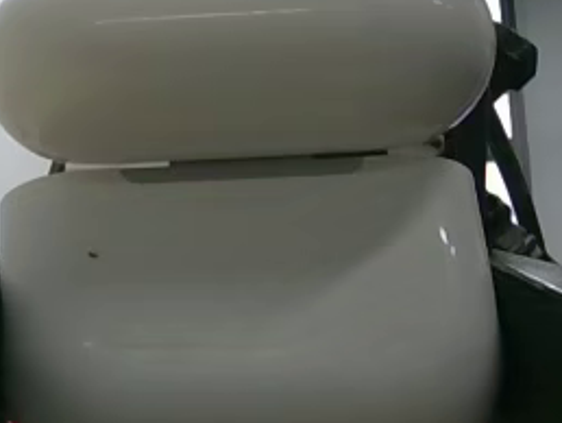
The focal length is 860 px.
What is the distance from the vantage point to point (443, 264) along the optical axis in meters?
0.092

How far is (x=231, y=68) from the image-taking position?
86mm

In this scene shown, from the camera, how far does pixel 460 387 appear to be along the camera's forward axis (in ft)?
0.293

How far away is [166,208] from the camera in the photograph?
91 millimetres

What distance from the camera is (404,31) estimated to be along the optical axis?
0.287 feet

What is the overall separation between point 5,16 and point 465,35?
0.153 ft

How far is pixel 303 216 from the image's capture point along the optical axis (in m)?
0.092

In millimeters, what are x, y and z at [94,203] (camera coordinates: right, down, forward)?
(-20, -1, 90)

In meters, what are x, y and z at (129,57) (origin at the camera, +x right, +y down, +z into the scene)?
(-0.015, -0.015, 0.084)

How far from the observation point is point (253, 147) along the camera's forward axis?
0.092m

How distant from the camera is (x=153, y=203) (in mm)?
91

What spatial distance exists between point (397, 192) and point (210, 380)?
28 millimetres

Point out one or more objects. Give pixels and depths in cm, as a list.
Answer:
- white case [242,321]: 8.9 cm
